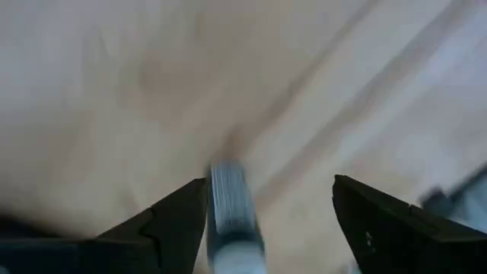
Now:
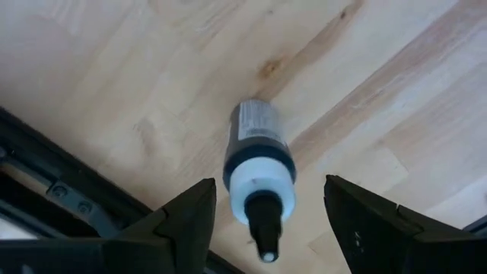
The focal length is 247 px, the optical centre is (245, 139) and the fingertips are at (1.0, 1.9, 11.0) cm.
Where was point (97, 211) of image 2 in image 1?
out of view
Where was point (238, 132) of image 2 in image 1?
[214, 209]
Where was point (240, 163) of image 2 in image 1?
[219, 248]
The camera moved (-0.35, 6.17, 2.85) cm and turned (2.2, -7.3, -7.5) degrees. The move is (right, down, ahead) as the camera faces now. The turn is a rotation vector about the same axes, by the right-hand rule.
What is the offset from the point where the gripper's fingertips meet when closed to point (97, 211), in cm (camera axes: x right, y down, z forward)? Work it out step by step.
Match in image 1: out of view, so can't triangulate
Depth ≈ 19.4 cm
Right of the camera = (x - centre x) * depth / focal length = (97 - 245) * 19.4 / 247 = -11.6 cm
Down from the camera = (y - centre y) * depth / focal length = (211 - 139) * 19.4 / 247 = 5.7 cm
From the fingertips = (right, down, depth) - fingertips = (-11.6, 5.7, 19.4) - (1.0, 1.9, 11.0) = (-12.6, 3.8, 8.4) cm
Between the fingers? no
